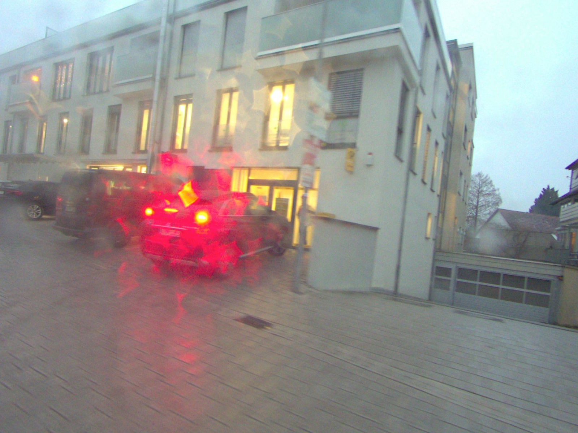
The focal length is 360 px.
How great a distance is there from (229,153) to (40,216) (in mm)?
7879

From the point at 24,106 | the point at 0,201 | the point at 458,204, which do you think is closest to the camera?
the point at 0,201

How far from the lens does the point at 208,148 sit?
1453 cm

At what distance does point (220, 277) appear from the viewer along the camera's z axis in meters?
6.86

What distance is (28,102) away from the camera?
2161 centimetres

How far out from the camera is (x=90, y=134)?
1942 cm

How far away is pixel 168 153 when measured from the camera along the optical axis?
1557 cm

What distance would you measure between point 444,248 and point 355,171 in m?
15.7

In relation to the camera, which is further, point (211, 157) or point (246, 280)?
point (211, 157)

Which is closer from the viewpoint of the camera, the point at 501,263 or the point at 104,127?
the point at 104,127

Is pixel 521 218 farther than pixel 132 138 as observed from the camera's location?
Yes

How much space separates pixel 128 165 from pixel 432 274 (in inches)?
690

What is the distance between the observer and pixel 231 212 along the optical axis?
23.5 feet

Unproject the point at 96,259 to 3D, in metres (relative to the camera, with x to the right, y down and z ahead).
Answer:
(-4.31, 0.92, 7.71)

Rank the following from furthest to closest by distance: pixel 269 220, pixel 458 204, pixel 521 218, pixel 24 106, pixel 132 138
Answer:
pixel 521 218
pixel 458 204
pixel 24 106
pixel 132 138
pixel 269 220

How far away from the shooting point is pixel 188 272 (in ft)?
21.6

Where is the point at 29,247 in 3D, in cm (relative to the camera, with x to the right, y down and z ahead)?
(-629, 72, 823)

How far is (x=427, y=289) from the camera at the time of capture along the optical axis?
65.7 feet

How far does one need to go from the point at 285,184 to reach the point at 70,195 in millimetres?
6746

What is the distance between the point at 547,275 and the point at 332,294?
16973 millimetres

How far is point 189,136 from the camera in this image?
15031mm

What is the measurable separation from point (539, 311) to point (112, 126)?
2403 centimetres

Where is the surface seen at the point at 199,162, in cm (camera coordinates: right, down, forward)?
(-373, -215, 1467)
